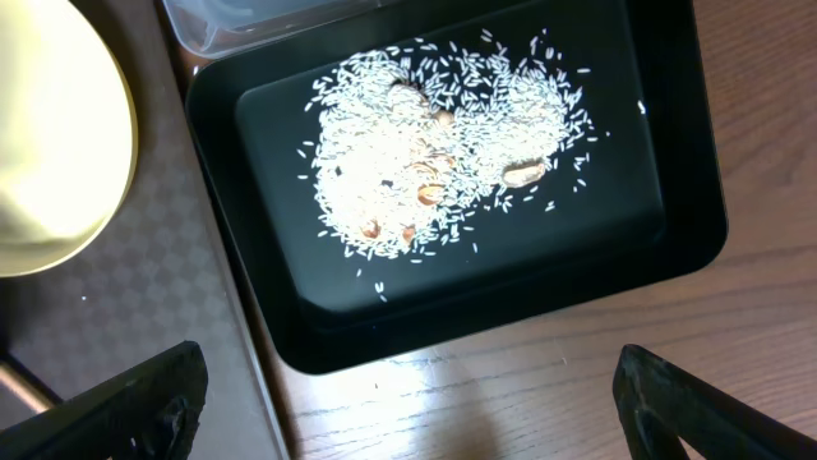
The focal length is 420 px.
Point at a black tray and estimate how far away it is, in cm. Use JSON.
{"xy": [633, 231], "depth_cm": 27.3}
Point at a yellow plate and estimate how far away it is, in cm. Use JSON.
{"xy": [67, 104], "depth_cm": 25.5}
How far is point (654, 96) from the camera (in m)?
0.25
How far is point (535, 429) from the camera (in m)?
0.30
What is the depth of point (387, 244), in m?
0.27
